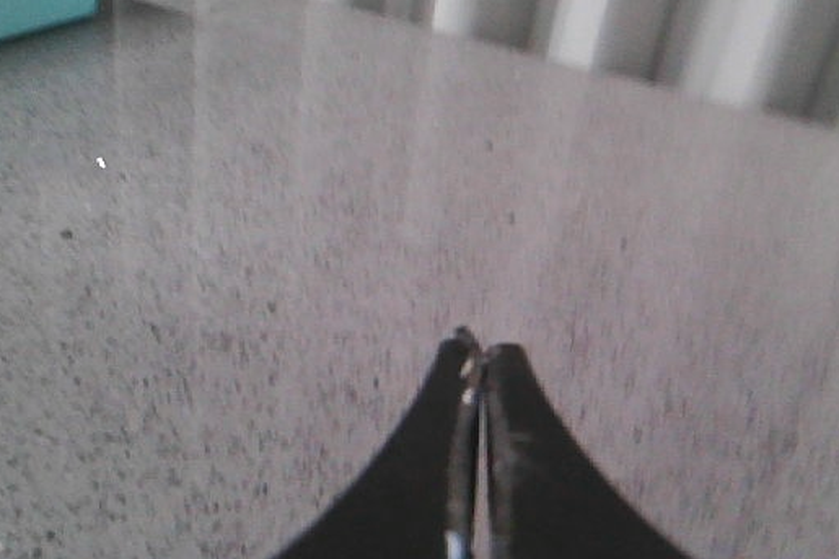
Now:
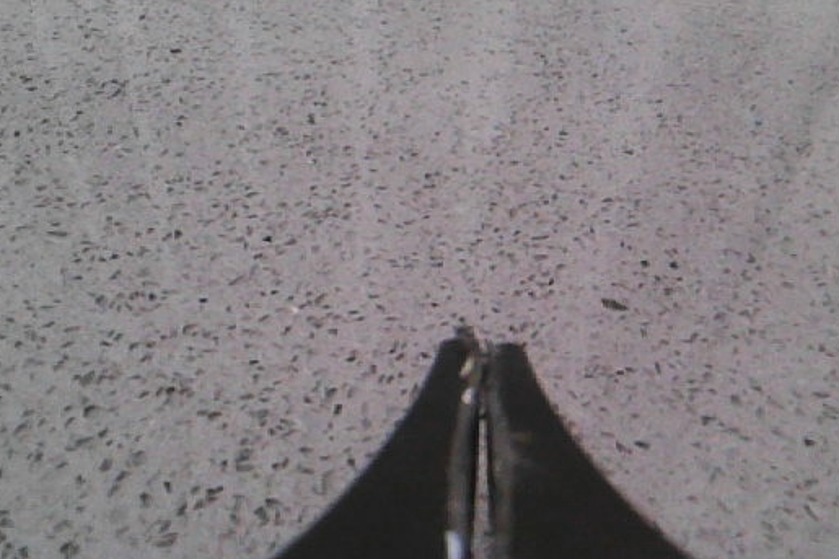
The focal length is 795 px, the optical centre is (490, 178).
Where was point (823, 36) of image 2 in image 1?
[819, 336]
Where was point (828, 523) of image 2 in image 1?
out of view
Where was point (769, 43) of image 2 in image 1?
[770, 339]
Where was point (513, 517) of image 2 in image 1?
on the gripper
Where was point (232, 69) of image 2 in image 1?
[311, 336]
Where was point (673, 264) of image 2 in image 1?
out of view
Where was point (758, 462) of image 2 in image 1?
out of view
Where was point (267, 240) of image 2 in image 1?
hidden
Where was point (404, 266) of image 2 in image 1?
hidden
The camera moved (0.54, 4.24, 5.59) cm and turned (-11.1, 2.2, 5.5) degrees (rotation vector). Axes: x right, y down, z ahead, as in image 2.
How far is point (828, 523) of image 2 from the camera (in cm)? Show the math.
In image 1: out of view, so can't triangulate
Depth by eye: about 15.0 cm
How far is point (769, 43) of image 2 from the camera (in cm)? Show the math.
In image 1: (770, 339)
Lens distortion: small
With the camera's turn undone = (770, 339) rotated by (11.1, -2.2, -5.5) degrees = (738, 157)
Shift in y = 157 - 43 = 114 px
Pixels from centre = 157 - 178 = -21 px
Depth = (focal length * move down - pixels from centre * move ahead) / shift = (795 * 4.24 - (-21) * 5.59) / 114 = (3370.8 - (-117.39)) / 114 = 3488.19 / 114 = 30.6 cm
